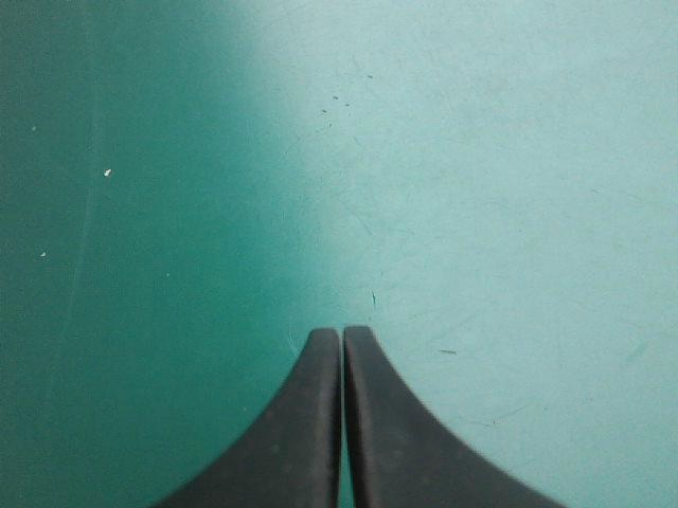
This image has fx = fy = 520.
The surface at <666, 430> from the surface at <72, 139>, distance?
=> 40.2 centimeters
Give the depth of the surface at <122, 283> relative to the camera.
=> 32.4 centimeters
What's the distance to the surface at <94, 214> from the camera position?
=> 34.7 centimeters
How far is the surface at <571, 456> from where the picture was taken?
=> 26.3 centimeters
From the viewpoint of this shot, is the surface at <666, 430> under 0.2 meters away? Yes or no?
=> no
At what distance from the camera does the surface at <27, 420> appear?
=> 29.6 centimeters
